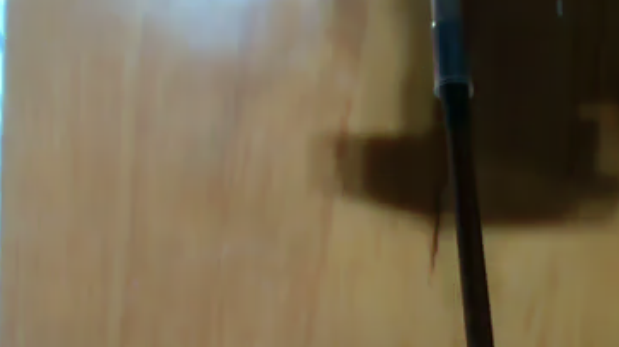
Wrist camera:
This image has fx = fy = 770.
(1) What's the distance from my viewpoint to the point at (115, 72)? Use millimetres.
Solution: ~380 mm.
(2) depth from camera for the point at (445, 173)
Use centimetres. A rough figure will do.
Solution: ~40 cm.
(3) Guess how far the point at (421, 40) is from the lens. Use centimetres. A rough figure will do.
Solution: ~38 cm.
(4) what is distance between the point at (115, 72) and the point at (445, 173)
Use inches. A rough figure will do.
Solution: ~7 in.
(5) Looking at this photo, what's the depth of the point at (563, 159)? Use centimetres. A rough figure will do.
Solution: ~40 cm.
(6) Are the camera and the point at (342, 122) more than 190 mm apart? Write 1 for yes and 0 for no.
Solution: 1
